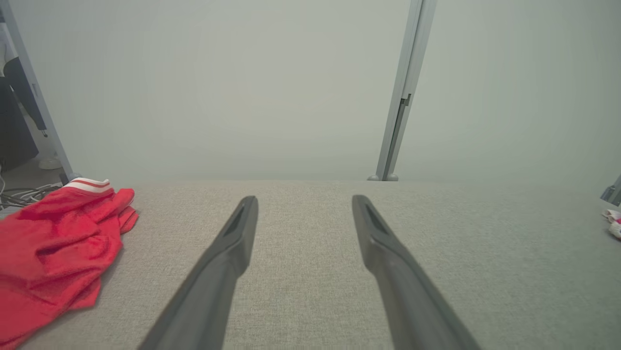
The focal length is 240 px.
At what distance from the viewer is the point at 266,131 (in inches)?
27.65

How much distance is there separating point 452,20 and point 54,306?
910mm

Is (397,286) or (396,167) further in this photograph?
(396,167)

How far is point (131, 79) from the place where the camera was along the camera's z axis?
0.602 m

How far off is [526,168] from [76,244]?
120.6 cm

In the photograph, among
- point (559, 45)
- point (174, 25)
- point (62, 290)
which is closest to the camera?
point (62, 290)

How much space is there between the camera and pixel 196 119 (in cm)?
66.8

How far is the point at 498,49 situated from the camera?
64.6 centimetres

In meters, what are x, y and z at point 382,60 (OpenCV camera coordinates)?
(0.194, -0.342, 0.637)

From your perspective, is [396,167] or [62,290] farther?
[396,167]

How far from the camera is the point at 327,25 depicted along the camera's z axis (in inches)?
23.10

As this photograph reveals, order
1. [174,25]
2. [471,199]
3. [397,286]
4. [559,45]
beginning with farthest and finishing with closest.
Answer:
[559,45]
[174,25]
[471,199]
[397,286]

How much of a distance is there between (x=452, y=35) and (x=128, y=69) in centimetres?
85.8

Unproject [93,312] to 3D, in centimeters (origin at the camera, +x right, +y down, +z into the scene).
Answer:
(-20.5, 11.8, 21.4)

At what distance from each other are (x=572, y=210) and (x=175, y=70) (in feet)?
3.063

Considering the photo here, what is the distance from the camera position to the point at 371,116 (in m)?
0.710

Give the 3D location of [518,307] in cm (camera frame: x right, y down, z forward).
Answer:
(21.4, 12.4, 23.5)

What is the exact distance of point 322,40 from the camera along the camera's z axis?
60.3cm

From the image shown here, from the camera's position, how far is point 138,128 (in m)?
0.665

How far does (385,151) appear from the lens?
30.50 inches

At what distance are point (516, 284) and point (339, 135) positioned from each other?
559mm

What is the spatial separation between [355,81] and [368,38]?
110mm

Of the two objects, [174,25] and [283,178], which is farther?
[283,178]
